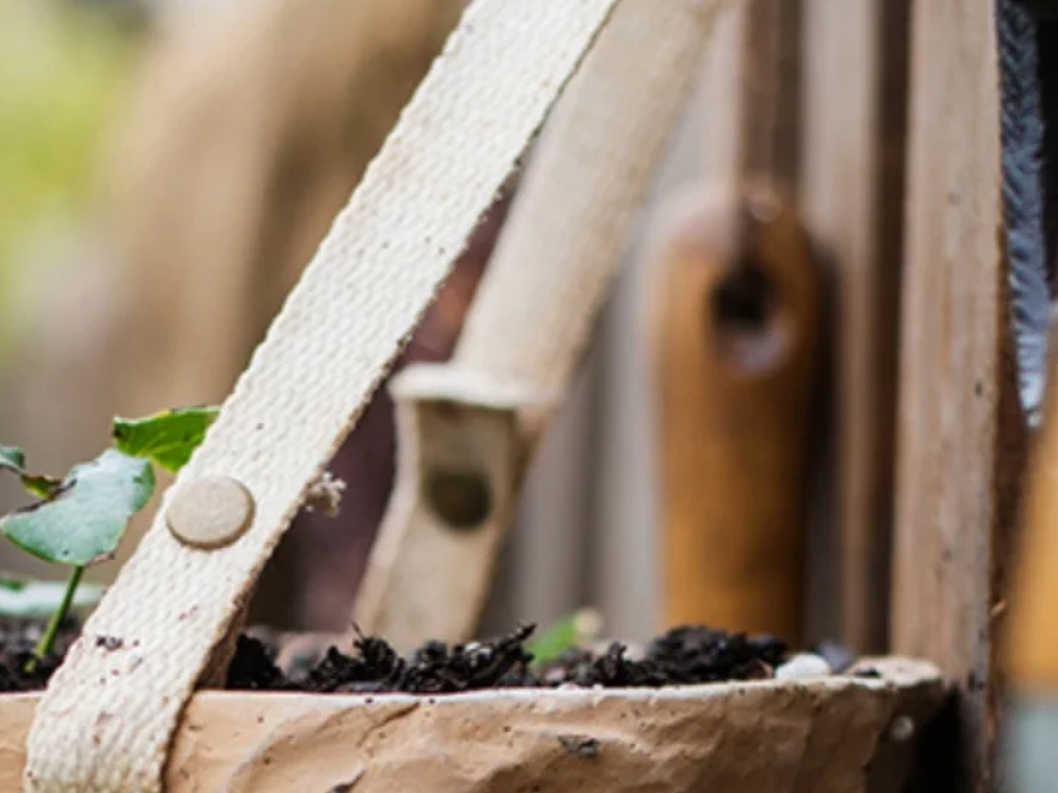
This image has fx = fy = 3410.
how wide would u say the hanging wooden tool at pixel (737,406) is
Options: 32 millimetres | 15 millimetres | 3 millimetres | 7 millimetres
-> 32 millimetres
